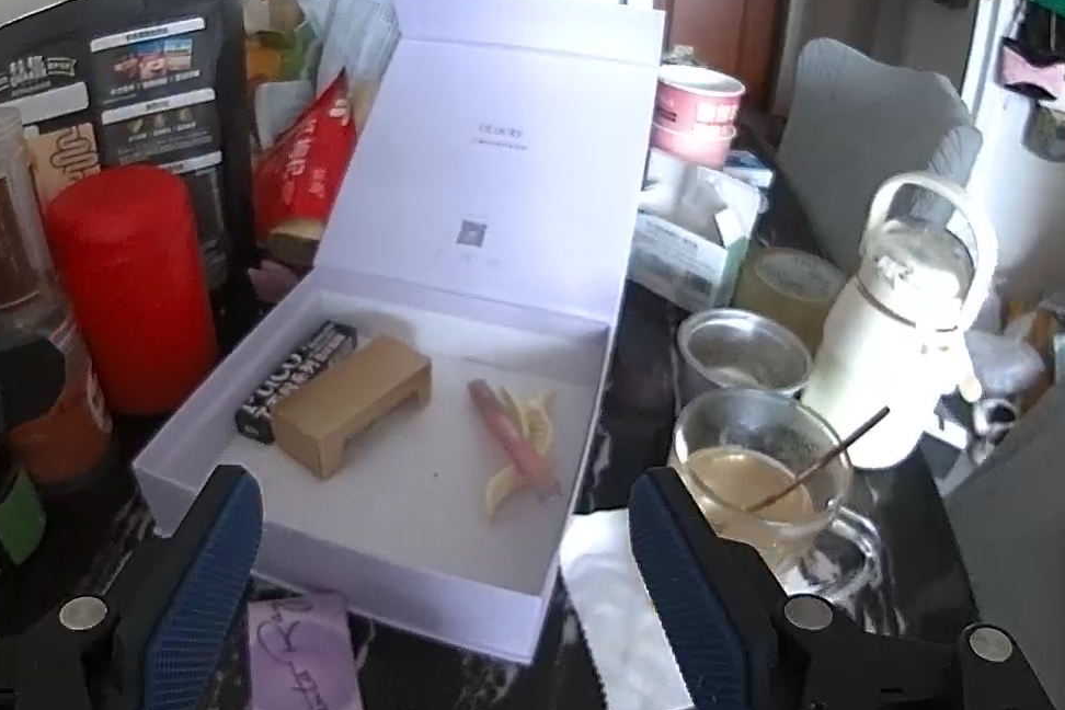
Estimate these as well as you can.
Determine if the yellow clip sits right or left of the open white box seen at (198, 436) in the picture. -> right
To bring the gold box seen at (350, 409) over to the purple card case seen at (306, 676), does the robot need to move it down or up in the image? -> down
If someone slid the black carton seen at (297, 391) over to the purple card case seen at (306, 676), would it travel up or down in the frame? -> down
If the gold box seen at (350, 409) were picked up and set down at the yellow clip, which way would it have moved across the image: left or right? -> right
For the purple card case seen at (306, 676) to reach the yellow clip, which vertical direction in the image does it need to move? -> up
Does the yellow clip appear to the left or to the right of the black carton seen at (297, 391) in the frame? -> right
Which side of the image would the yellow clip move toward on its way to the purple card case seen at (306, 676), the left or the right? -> left
